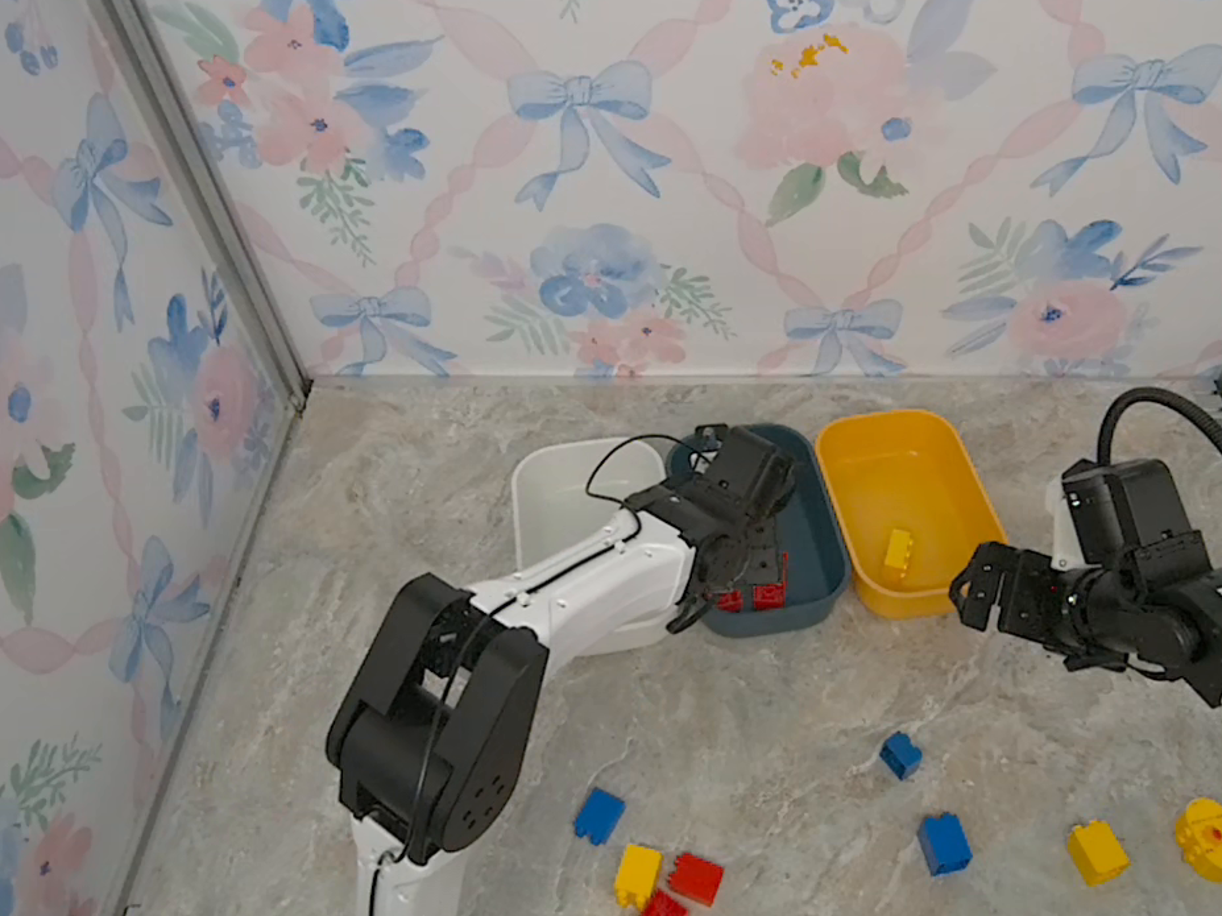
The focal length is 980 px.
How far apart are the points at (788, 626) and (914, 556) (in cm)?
15.5
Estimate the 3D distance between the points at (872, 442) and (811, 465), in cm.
8.0
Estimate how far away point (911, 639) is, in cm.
100.6
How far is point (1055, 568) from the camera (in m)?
0.73
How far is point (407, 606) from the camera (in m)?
0.54
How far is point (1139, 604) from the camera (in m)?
0.61
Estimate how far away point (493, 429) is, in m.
1.19
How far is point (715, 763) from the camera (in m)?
0.92
